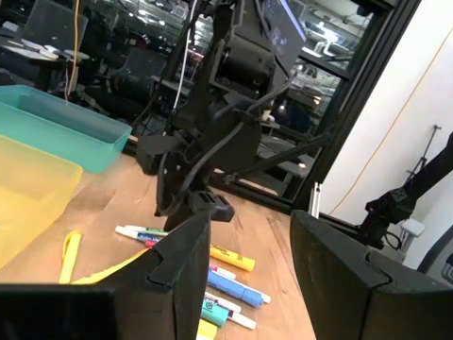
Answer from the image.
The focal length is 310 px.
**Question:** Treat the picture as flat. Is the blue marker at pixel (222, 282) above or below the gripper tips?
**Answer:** In the picture, the blue marker at pixel (222, 282) is below the gripper tips.

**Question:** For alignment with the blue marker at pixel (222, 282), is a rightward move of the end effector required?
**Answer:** no

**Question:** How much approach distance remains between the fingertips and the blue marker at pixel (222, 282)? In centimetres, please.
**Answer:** 23.1 cm from the fingertips.

